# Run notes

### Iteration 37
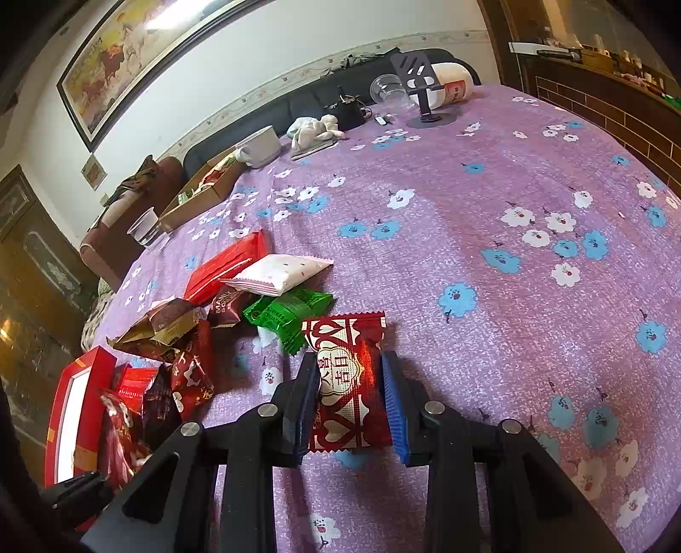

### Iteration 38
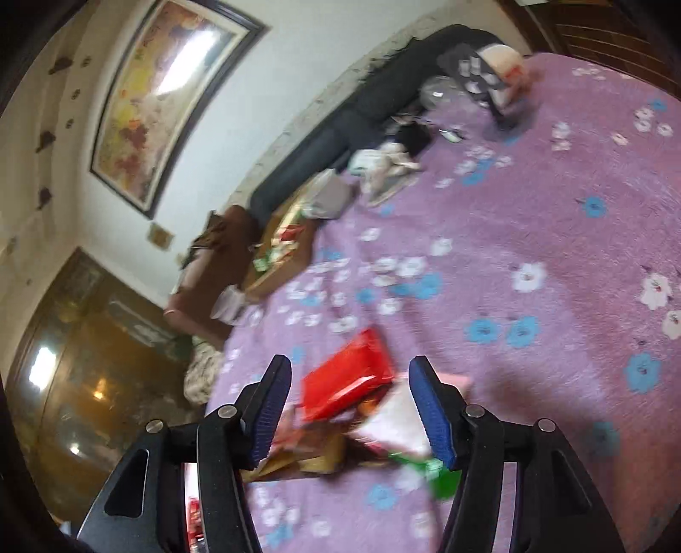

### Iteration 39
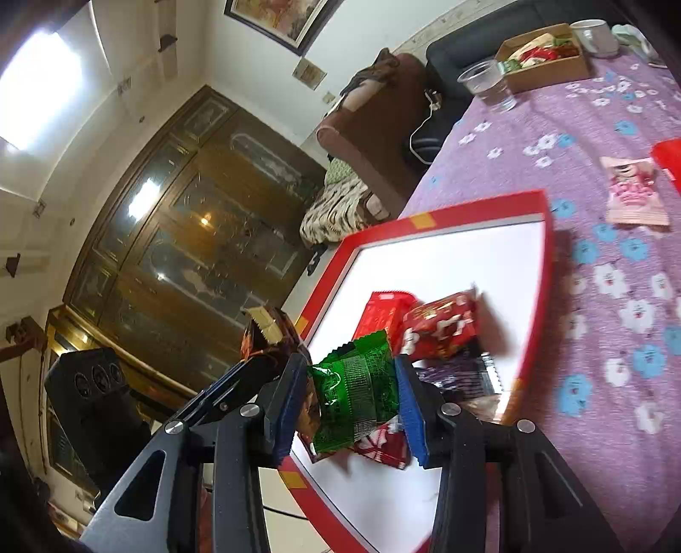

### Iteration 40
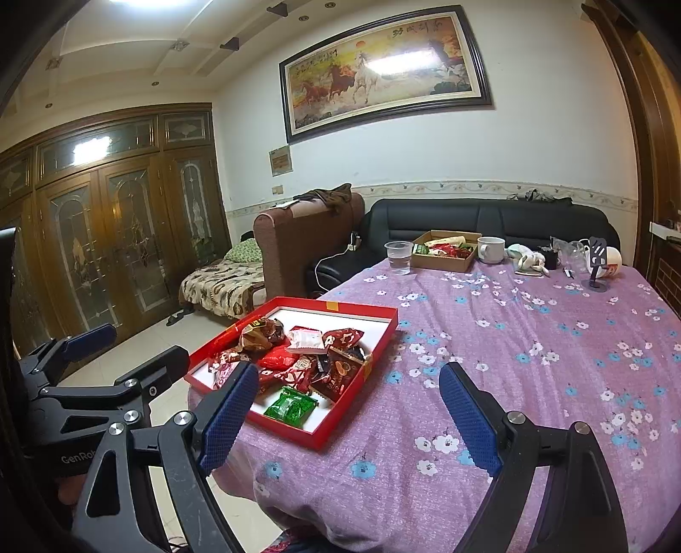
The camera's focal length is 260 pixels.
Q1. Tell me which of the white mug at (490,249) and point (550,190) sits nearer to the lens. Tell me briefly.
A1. It's the white mug at (490,249).

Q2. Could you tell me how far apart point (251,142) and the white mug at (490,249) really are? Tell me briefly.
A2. Approximately 292.9 centimetres.

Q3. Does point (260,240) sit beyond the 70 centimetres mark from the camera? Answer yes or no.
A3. Yes.

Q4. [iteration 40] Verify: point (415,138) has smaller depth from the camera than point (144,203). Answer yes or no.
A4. Yes.

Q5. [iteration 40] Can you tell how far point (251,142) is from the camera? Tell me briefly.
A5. 253.8 centimetres or so.

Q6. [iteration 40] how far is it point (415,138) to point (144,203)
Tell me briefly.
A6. It's about 284.0 centimetres.

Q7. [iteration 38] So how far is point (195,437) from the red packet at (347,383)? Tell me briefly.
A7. ~15.3 centimetres

